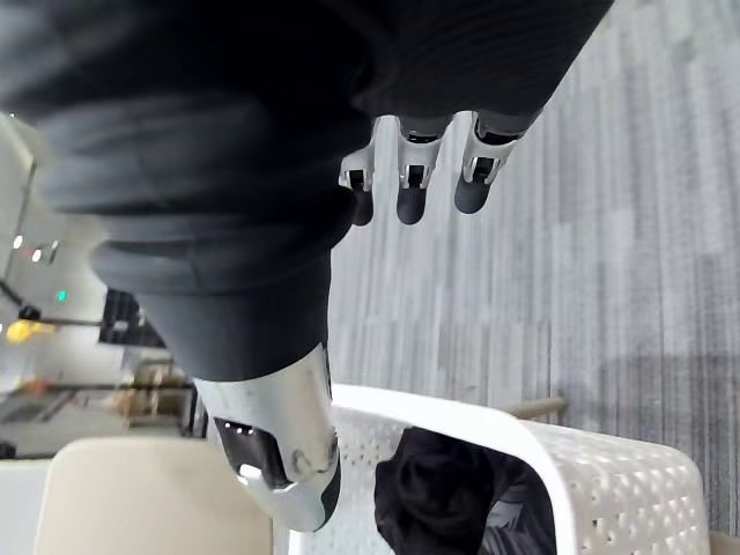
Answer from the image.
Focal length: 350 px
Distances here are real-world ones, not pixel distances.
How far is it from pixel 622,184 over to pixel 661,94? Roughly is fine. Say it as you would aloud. six inches
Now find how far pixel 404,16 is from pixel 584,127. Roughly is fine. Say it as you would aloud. thirty-three inches
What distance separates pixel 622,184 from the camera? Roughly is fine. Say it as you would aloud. twenty-five inches
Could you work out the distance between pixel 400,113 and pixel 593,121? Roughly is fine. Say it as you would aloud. thirty-two inches
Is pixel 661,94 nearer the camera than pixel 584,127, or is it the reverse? pixel 661,94
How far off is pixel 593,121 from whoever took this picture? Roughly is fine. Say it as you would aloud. twenty-seven inches
